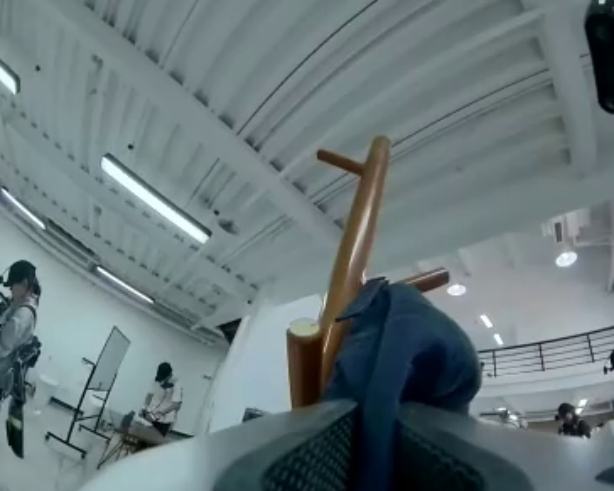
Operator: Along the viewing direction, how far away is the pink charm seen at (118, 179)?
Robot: Pink charm not found
Operator: Please estimate how far the point at (365, 154) lies from the point at (363, 125).
Robot: Roughly 21 cm
Operator: Locate any pole and estimate the distance from the camera (centimeters).
Robot: (351, 237), 27 cm
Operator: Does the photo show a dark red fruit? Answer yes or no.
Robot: No
